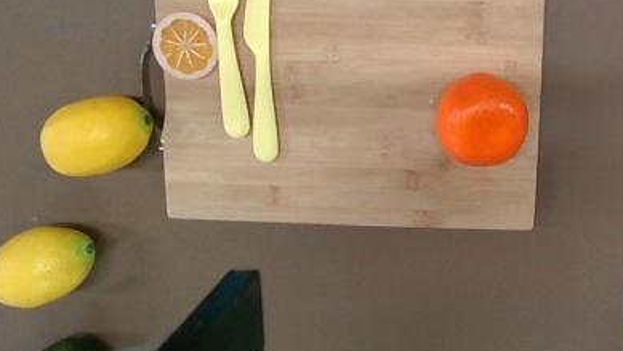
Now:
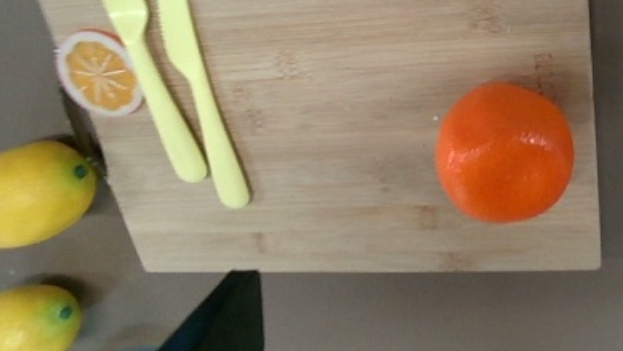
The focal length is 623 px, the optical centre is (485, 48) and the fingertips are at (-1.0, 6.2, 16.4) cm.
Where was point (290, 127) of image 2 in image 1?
[322, 100]
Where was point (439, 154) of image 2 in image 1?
[438, 116]
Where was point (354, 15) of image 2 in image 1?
[387, 21]
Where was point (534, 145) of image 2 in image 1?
[506, 110]
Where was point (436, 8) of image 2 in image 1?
[444, 22]
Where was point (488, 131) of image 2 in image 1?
[478, 96]
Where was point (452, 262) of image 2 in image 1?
[424, 218]
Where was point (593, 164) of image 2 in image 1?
[535, 145]
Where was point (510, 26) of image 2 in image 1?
[491, 39]
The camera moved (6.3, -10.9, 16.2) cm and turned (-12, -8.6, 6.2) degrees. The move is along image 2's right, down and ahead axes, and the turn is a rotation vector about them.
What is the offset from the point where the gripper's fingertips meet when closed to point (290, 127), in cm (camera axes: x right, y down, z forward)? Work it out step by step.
In image 1: (322, 100)
Lens distortion: small
With the camera's turn undone = (322, 100) rotated by (12, 8.6, -6.2) degrees = (418, -19)
Disparity in y = -19 − 127 = -146 px
Pixels from centre = -19 − 48 = -67 px
Depth = (focal length × move down − pixels from centre × move ahead) ÷ disparity = (623 × (-10.9) − (-67) × 16.2) ÷ (-146) = (-6790.7 − (-1085.4)) ÷ (-146) = -5705.3 ÷ (-146) = 39.1 cm
Right of the camera = (x − centre x) × depth ÷ focal length = (290 − 485) × 39.1 ÷ 623 = -12.2 cm
Down from the camera = (y − centre y) × depth ÷ focal length = (127 − 48) × 39.1 ÷ 623 = 5.0 cm
Offset = (right, down, depth) − fingertips = (-12.2, 5.0, 39.1) − (-1.0, 6.2, 16.4) = (-11.2, -1.2, 22.7) cm
Between the fingers? no
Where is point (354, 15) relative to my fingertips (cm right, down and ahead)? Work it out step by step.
In image 1: (387, 21)
Lens distortion: small
With the camera's turn undone = (387, 21) rotated by (12, 8.6, -6.2) degrees = (470, -106)
Disparity in y = -106 − 15 = -121 px
Pixels from centre = -106 − 48 = -154 px
Depth = (focal length × move down − pixels from centre × move ahead) ÷ disparity = (623 × (-10.9) − (-154) × 16.2) ÷ (-121) = (-6790.7 − (-2494.8)) ÷ (-121) = -4295.9 ÷ (-121) = 35.5 cm
Right of the camera = (x − centre x) × depth ÷ focal length = (354 − 485) × 35.5 ÷ 623 = -7.5 cm
Down from the camera = (y − centre y) × depth ÷ focal length = (15 − 48) × 35.5 ÷ 623 = -1.9 cm
Offset = (right, down, depth) − fingertips = (-7.5, -1.9, 35.5) − (-1.0, 6.2, 16.4) = (-6.5, -8.1, 19.1) cm
Between the fingers? no
